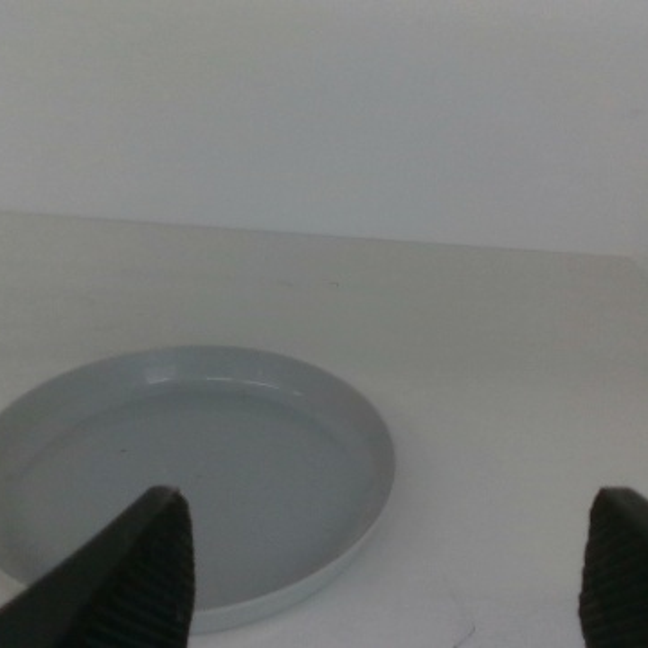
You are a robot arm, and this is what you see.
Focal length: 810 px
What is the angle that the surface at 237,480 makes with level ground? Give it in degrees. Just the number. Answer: 1
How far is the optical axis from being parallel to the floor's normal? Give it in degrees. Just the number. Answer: 60
